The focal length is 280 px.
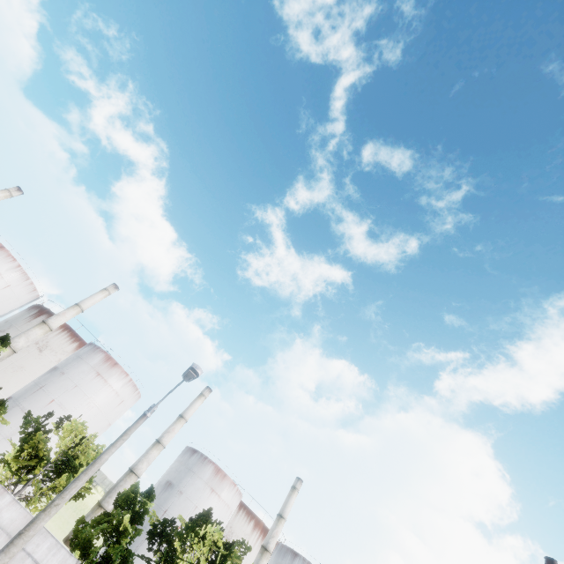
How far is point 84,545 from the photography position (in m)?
17.3

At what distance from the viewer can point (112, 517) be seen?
18.7 meters

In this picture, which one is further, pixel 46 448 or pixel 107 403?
pixel 107 403

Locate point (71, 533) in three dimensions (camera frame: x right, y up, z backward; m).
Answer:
(-26.41, -31.62, -35.44)

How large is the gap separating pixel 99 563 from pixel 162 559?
6543 millimetres

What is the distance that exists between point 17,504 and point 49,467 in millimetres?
5374

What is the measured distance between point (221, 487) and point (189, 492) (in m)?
4.93

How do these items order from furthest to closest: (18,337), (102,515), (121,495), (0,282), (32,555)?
(0,282) → (18,337) → (121,495) → (102,515) → (32,555)

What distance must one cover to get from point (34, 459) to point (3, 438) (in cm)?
2949

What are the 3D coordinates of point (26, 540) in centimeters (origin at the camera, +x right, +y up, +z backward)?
(-692, -702, -765)

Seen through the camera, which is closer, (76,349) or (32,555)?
(32,555)

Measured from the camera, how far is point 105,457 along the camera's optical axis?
9.23 meters

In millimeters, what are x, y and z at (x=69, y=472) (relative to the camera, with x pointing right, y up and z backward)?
(-13679, -12263, -18125)

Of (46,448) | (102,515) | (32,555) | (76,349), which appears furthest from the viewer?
(76,349)

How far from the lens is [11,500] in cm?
1410

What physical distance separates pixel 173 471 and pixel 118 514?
3093cm

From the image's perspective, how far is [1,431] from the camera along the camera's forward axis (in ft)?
115

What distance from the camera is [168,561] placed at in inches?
862

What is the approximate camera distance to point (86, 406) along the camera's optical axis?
40.6 meters

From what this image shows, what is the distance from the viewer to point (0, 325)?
7388 cm

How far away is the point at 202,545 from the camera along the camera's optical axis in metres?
19.4

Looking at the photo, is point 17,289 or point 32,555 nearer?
point 32,555

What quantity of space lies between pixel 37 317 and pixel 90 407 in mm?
51860
